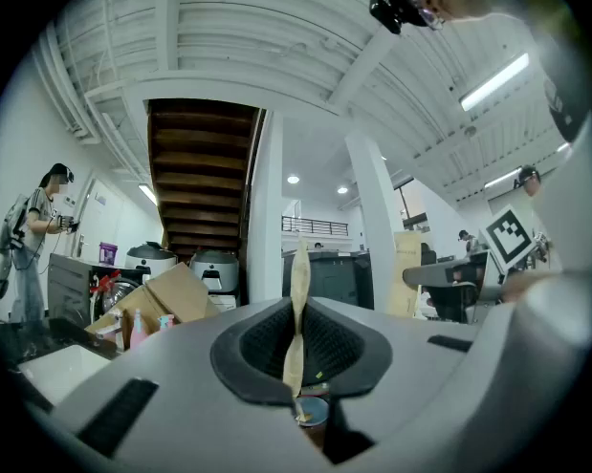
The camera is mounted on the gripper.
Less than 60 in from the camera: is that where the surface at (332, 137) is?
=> no
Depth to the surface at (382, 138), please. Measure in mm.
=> 1581 mm
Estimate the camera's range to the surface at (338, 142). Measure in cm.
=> 381.4 cm
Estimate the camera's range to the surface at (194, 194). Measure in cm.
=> 168.4 cm
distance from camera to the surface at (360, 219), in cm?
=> 671.2 cm
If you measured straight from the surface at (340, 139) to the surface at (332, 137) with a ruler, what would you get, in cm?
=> 30.2 cm
